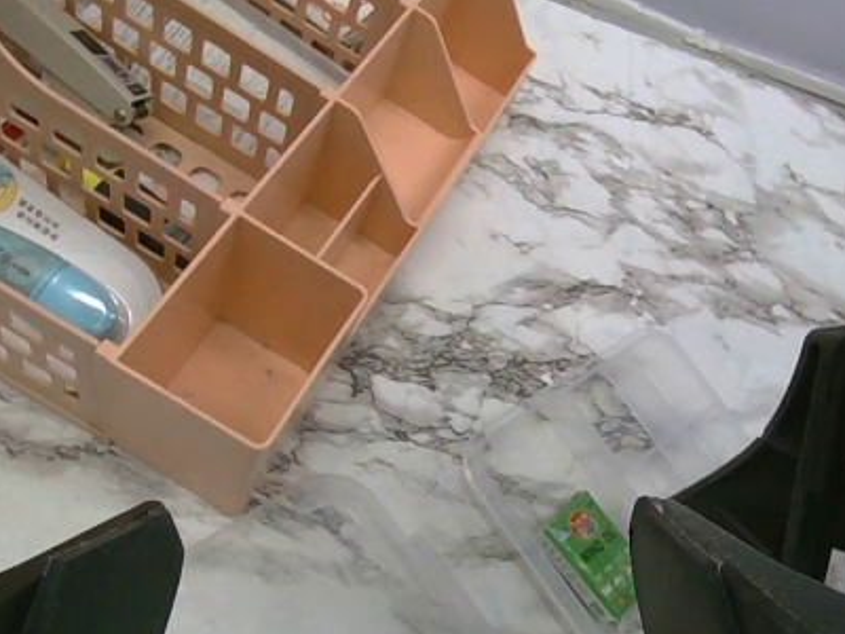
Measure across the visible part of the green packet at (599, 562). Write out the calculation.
Actual size ≈ 5.8 cm
Opposite edges: (564, 506), (629, 610)
Size in pixels = √((629 − 564)² + (610 − 506)²) = 123 px
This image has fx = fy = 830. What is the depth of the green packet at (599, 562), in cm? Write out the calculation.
Depth = focal length × actual size / size in pixels = 830 × 5.8 / 123 = 39.1 cm
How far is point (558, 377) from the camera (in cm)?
46.0
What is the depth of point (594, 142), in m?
0.543
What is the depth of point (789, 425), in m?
0.262
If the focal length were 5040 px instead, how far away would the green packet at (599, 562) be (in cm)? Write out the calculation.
Depth = focal length × actual size / size in pixels = 5040 × 5.8 / 123 = 237.7 cm
